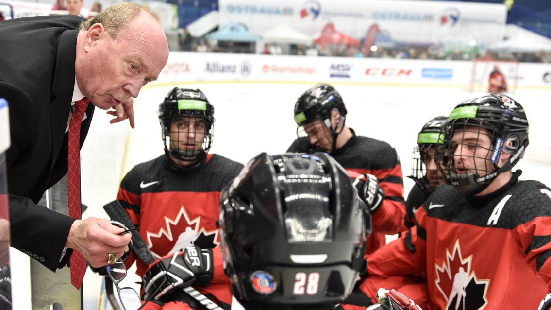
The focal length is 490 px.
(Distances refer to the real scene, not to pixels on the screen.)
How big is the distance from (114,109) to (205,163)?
465mm

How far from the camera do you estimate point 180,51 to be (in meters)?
12.1

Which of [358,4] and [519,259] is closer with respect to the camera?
[519,259]

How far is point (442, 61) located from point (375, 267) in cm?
1273

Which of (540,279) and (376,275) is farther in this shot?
(376,275)

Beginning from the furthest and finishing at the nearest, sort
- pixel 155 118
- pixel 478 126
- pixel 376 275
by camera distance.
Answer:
1. pixel 155 118
2. pixel 376 275
3. pixel 478 126

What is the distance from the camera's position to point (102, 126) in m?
3.07

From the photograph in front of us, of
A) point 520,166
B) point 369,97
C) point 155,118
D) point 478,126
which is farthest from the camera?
point 369,97

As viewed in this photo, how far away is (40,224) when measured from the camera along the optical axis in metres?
1.17

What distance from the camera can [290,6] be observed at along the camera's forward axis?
18.7 metres

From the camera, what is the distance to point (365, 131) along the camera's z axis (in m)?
6.78

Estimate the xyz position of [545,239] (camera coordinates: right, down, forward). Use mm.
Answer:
(755, 236, 1389)

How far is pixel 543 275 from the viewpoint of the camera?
1.36m

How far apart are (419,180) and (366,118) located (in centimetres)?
553

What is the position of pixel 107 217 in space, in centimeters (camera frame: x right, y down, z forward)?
(-100, 37, 293)

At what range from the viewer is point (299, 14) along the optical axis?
62.1ft

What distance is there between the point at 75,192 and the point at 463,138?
1333mm

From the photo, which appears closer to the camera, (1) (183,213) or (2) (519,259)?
(2) (519,259)

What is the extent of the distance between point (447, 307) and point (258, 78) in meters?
11.2

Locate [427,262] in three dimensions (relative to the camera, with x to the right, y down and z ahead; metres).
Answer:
(0.57, 0.40, 1.86)

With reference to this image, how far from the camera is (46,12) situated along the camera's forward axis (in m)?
6.08

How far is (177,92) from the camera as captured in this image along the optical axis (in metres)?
2.21

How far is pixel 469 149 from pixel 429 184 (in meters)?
0.69
